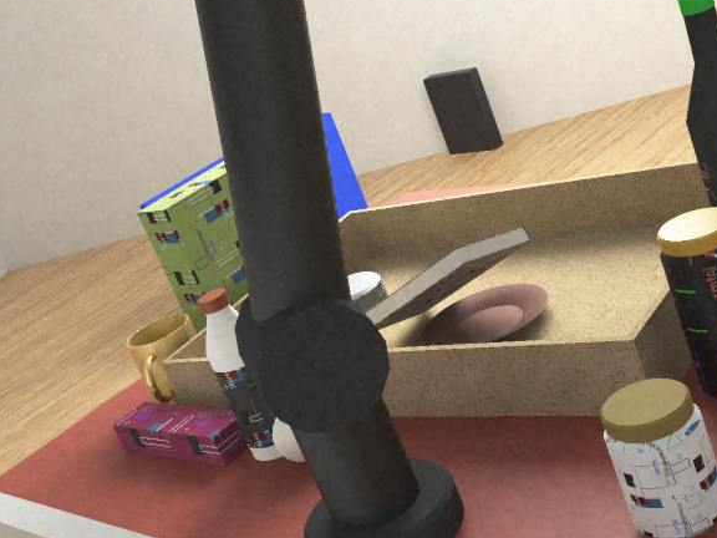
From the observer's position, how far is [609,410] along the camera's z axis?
85.0 cm

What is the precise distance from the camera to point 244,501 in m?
1.154

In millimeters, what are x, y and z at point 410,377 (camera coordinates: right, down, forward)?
(50, 106, 1158)

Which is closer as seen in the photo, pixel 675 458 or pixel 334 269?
pixel 675 458

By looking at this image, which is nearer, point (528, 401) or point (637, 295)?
point (528, 401)

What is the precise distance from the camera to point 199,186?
1.491m

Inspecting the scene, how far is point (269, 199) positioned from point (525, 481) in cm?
33.4

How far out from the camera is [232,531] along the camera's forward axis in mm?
1109

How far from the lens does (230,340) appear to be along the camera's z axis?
3.853 ft

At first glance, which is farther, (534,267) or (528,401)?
(534,267)

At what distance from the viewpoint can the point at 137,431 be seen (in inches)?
52.35

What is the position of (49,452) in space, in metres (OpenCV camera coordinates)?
(-0.377, 0.224, 1.460)

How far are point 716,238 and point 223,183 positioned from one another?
2.412 feet

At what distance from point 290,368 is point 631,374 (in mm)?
310

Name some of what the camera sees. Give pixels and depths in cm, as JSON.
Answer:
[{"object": "jar", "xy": [710, 287], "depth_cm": 94.4}, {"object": "box", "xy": [182, 432], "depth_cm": 126.8}, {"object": "plate", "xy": [486, 315], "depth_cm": 132.4}]

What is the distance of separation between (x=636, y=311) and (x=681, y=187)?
8.39 inches

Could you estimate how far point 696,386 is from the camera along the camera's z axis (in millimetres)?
1031

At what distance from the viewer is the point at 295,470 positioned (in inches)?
46.18
